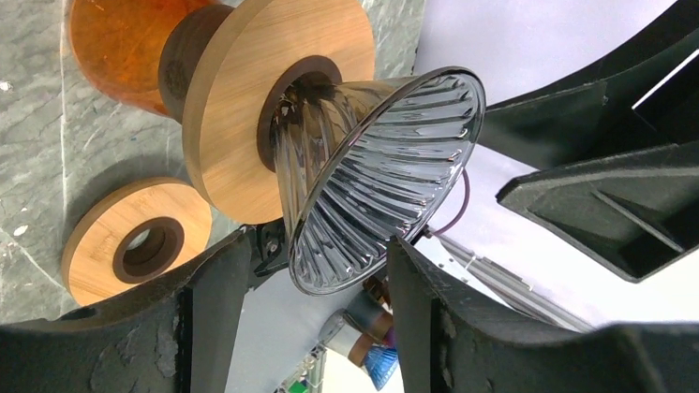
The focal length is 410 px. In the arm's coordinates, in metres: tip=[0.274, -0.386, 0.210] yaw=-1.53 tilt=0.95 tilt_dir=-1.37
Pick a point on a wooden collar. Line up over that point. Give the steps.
Wooden collar: pixel (246, 89)
Where the gripper would land: (218, 184)
Gap right in the picture ~ 0.020 m
Gap up in the picture ~ 0.036 m
Picture right, in the arm's axes = (cos(yaw), sin(yaw)) = (cos(-1.53), sin(-1.53)) = (0.041, -0.999)
Picture up, in the arm's axes = (-sin(yaw), cos(yaw)) = (0.999, 0.041)
Move = gap right * picture right + gap up * picture up = 0.020 * (0.041, -0.999) + 0.036 * (0.999, 0.041) = (0.037, -0.019) m
Goal = tip + move = (0.274, -0.386) + (0.037, -0.019) = (0.311, -0.405) m
Distance to move = sqrt(0.037**2 + (-0.019)**2) = 0.042 m
Lined up to begin with (within 0.02 m)? 0.042 >= 0.02, so no
